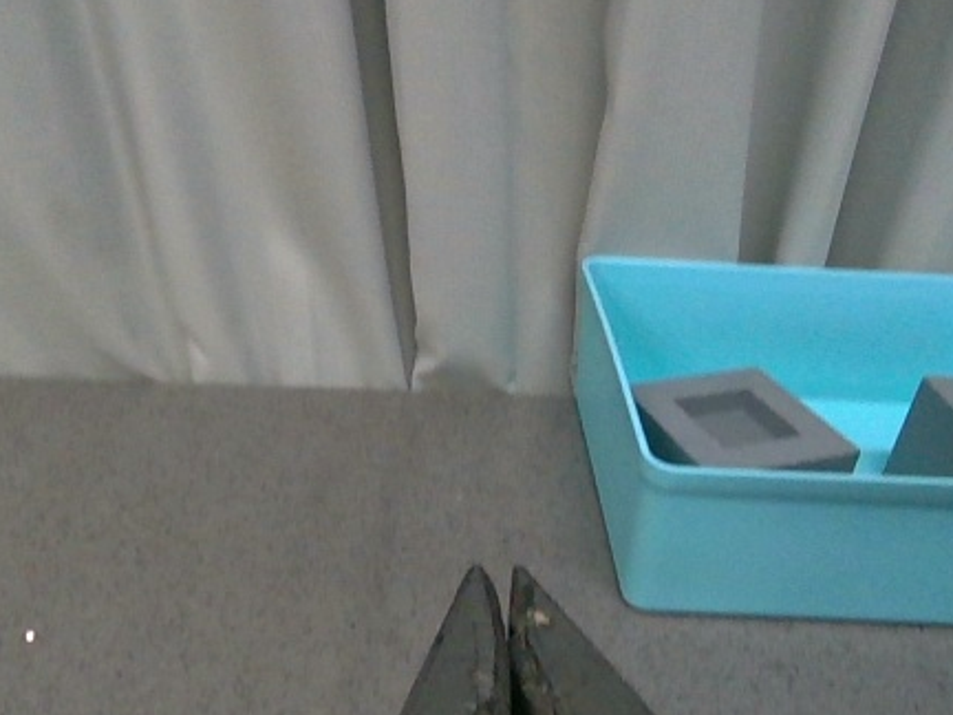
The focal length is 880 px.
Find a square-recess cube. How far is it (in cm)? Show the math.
Position in the image: (733, 415)
Edges: (639, 415), (820, 421)
Size in pixels = √((820 − 639)² + (421 − 415)²) = 181 px
Actual size ≈ 9.6 cm
Depth = focal length × actual size ÷ size in pixels = 880 × 9.6 ÷ 181 = 46.7 cm
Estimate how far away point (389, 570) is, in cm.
49.2
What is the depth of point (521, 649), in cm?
8.3
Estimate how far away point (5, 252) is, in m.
0.595
